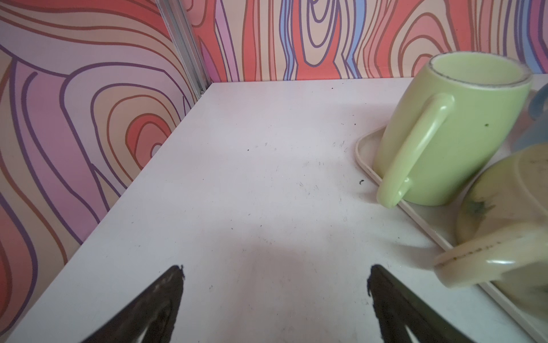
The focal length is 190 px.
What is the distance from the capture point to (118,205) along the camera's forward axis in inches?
9.38

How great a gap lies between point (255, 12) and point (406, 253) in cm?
42.5

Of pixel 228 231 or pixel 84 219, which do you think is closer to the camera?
pixel 228 231

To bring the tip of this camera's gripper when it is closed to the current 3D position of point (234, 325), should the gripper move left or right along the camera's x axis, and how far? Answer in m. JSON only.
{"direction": "left", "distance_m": 0.031}

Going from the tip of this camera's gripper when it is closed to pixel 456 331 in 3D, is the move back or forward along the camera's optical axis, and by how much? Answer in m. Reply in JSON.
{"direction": "back", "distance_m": 0.036}

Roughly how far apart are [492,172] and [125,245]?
0.33m

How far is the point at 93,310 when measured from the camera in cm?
16.6

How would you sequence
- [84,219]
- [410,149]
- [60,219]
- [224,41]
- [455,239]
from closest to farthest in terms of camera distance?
1. [410,149]
2. [455,239]
3. [60,219]
4. [84,219]
5. [224,41]

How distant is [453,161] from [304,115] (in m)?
0.20

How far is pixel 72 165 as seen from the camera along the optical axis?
24.7cm

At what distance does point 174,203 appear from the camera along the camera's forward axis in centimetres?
22.9

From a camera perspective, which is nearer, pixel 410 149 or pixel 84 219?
pixel 410 149

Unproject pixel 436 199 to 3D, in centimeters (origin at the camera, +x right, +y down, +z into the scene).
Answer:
(14.7, 2.7, 17.5)

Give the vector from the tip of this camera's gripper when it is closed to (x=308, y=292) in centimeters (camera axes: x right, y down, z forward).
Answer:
(2.8, 4.3, 6.1)

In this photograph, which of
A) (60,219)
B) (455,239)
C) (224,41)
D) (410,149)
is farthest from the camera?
(224,41)

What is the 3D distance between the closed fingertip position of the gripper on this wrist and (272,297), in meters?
0.08

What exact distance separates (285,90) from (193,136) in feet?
0.61

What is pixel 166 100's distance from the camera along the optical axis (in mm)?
387

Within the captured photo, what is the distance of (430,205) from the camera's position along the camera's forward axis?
182mm

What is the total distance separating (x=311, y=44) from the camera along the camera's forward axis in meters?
0.38

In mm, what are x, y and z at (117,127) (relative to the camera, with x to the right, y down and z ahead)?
(-247, -60, 299)

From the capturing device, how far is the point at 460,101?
0.421 feet

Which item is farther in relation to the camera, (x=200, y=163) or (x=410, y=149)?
(x=200, y=163)

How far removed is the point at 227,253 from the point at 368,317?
12.5cm

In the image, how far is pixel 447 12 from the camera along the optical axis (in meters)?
0.31

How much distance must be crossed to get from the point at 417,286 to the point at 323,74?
377mm

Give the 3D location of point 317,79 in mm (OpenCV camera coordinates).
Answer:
(90, -179, 414)
